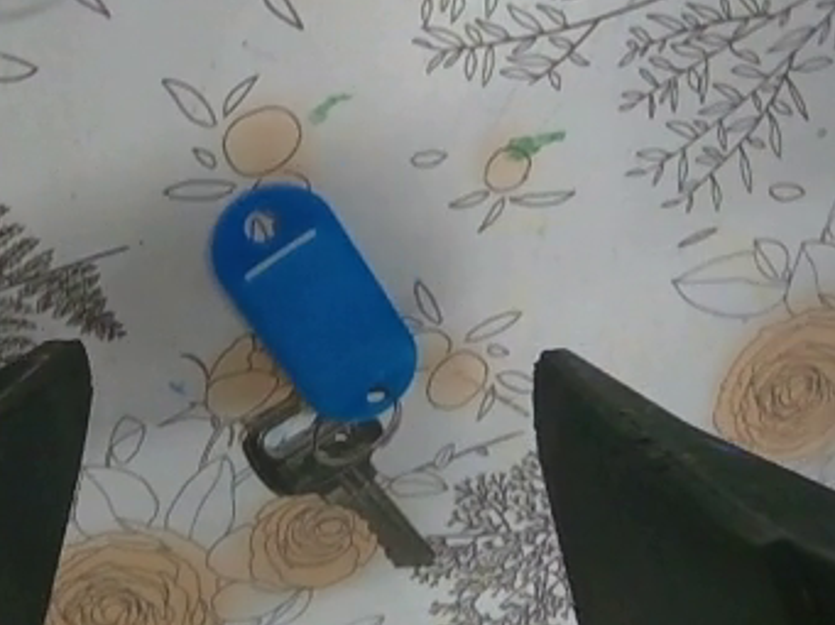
Width across the blue tag at (295, 275), please.
(A) 41 mm
(B) 11 mm
(C) 22 mm
C
How distant is the blue tag at (295, 275) from the silver key at (299, 454)?
(A) 21 mm
(B) 38 mm
B
